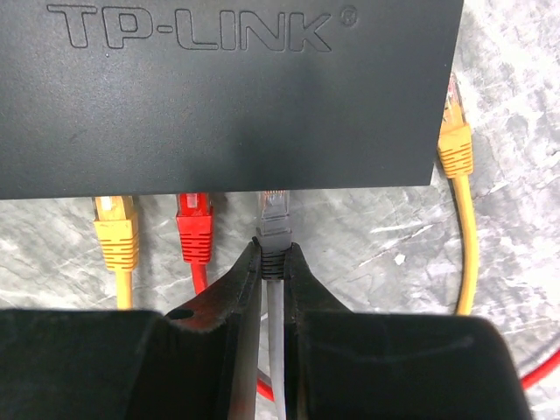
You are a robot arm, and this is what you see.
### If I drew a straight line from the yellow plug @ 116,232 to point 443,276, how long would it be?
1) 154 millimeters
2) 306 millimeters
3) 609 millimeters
1

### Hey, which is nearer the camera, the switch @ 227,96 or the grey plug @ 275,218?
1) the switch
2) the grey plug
1

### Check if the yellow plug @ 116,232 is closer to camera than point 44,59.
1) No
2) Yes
1

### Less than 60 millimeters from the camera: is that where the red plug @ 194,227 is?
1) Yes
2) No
2

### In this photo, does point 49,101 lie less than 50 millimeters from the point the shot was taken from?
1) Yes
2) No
2

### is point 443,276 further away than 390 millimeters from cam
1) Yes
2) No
2

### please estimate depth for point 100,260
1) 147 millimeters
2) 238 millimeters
1

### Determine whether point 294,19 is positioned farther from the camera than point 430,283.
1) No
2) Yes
1

